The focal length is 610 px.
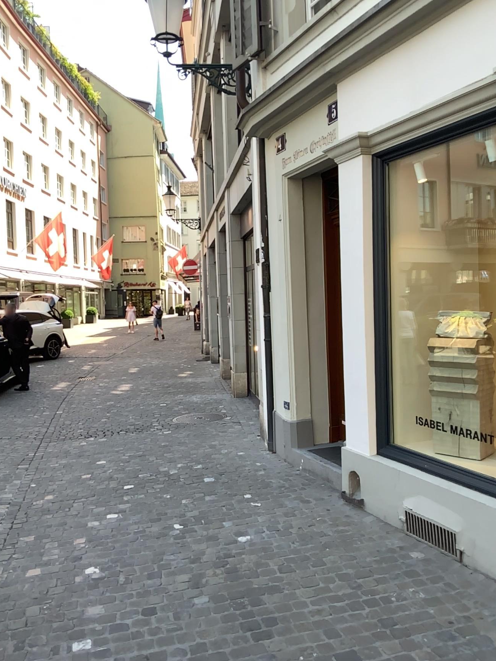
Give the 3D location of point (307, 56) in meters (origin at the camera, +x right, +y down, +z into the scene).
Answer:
(0.45, -2.05, 4.52)

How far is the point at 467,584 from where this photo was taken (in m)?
3.27

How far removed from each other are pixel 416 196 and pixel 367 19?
48.8 inches

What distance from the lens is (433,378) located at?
13.9 ft

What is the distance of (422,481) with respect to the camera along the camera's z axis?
3.89m

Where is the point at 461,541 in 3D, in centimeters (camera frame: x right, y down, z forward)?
(125, 123, 357)

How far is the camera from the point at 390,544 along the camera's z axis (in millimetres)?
3843

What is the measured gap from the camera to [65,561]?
12.8 ft

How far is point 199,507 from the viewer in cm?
473

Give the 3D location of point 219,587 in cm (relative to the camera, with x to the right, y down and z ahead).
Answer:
(-16, 143, 342)

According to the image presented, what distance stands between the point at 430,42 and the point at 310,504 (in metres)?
3.27

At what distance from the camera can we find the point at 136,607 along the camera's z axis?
3.26 meters

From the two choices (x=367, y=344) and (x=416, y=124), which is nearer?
(x=416, y=124)

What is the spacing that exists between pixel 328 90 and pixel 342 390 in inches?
92.1

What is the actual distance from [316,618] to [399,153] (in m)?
3.09

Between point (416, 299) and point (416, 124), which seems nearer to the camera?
point (416, 124)

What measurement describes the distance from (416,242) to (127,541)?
291cm

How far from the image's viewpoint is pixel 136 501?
195 inches

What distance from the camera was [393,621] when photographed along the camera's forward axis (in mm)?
2974

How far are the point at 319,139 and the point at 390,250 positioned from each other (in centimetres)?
114
